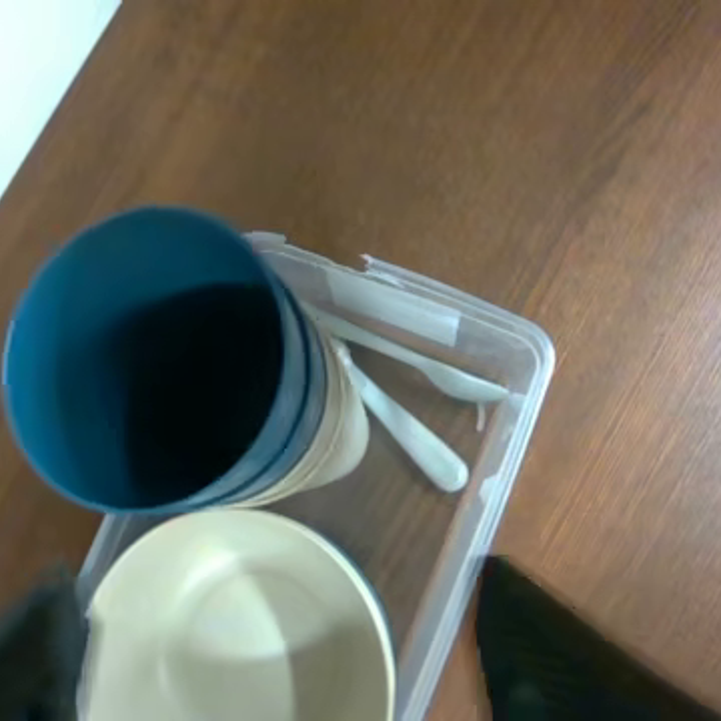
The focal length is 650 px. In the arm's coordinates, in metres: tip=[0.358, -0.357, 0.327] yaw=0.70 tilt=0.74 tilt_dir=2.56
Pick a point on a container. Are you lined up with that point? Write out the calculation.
Container: pixel (415, 531)
Where the gripper would land if it went straight down: (413, 542)
Gap right in the picture ≈ 0.002 m
Gap up in the picture ≈ 0.007 m
Picture right, in the arm's axes = (cos(yaw), sin(yaw)) = (cos(0.70), sin(0.70)) = (0.765, 0.644)
Picture up, in the arm's axes = (-sin(yaw), cos(yaw)) = (-0.644, 0.765)
Move = gap right × picture right + gap up × picture up = 0.002 × (0.765, 0.644) + 0.007 × (-0.644, 0.765) = (-0.003, 0.007) m
Goal = tip + move = (0.358, -0.357) + (-0.003, 0.007) = (0.355, -0.350) m
Length of the move = √((-0.003)² + 0.007²) = 0.008 m
Lined up (within 0.02 m)? 0.008 < 0.02, so yes
